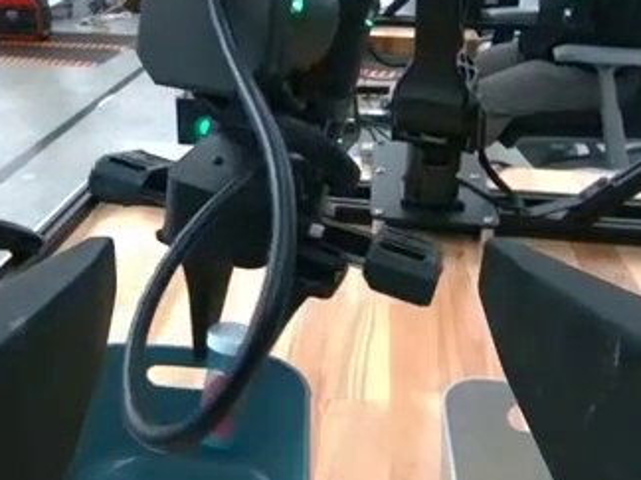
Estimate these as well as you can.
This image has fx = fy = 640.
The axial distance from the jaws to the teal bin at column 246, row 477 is 19.5 cm.
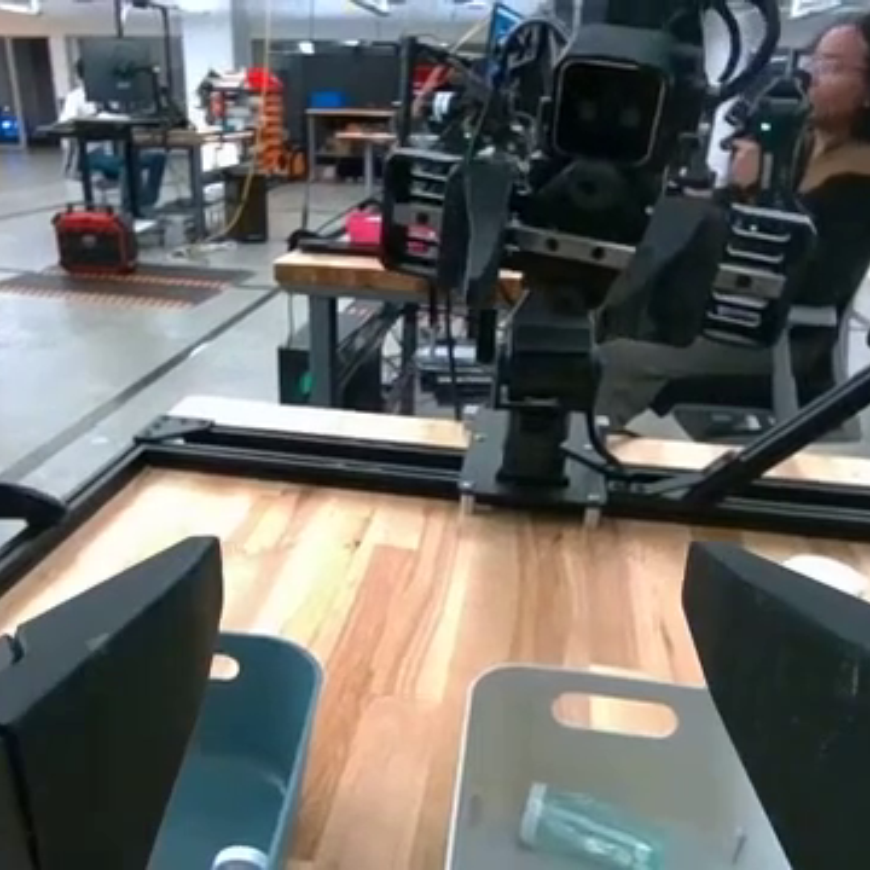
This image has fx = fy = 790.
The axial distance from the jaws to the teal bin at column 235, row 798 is 21.5 cm.
